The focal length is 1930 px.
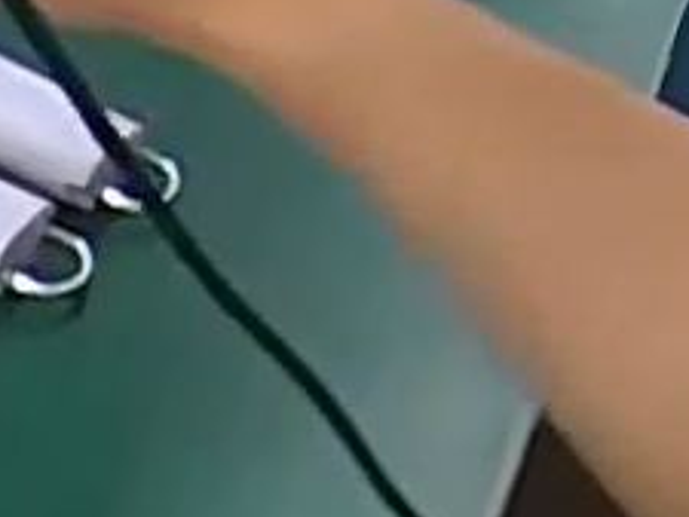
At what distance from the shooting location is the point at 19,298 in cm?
65.3

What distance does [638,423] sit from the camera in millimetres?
538

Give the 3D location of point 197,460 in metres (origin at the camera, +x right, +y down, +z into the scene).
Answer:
(-0.043, 0.060, 0.570)

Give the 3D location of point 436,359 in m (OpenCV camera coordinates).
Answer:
(0.029, 0.032, 0.616)

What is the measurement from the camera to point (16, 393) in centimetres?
62.1

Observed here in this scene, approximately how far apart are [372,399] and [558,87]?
0.528ft

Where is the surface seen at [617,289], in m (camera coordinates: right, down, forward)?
(0.070, 0.008, 0.513)

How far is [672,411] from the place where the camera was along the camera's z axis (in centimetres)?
53.6

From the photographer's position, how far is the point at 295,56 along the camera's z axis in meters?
0.477

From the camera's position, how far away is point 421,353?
0.613 meters

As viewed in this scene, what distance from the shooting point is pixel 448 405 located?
625mm

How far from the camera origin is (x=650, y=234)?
50.2cm

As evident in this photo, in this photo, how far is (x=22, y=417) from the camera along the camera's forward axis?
1.993 ft
